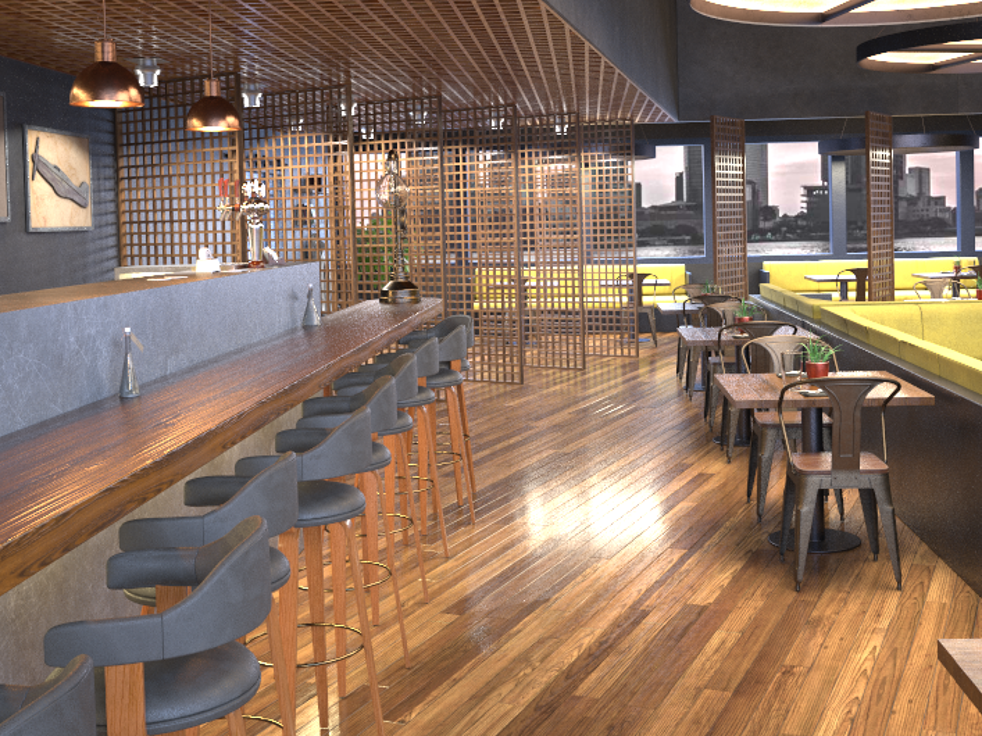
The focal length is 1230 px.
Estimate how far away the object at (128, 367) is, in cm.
368.3
